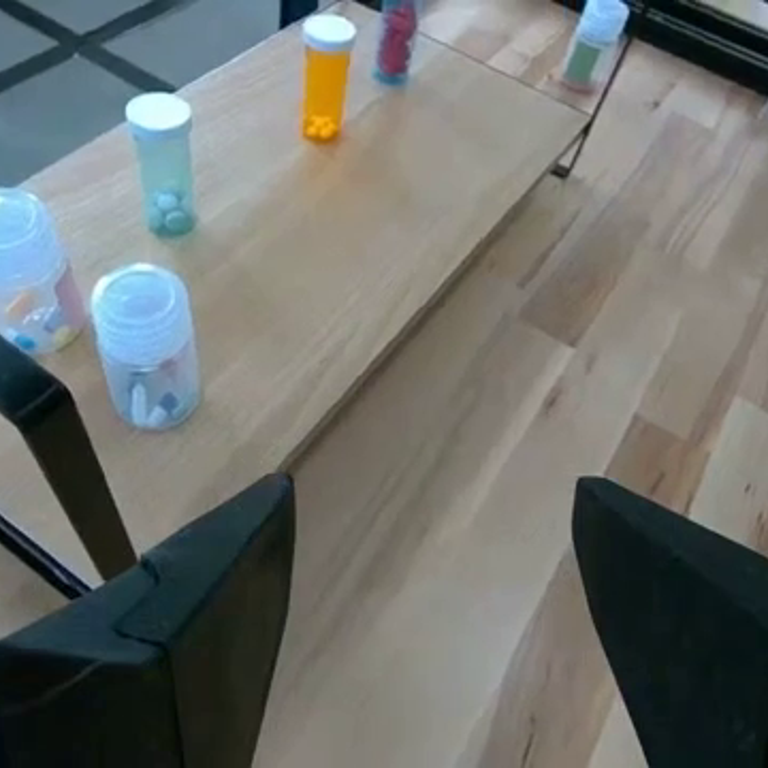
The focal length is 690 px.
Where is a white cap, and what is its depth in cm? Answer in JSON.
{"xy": [158, 109], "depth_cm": 28.6}
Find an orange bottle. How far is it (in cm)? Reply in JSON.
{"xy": [329, 33], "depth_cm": 34.4}
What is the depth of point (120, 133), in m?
0.365
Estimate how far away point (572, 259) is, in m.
0.430
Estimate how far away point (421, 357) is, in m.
0.365
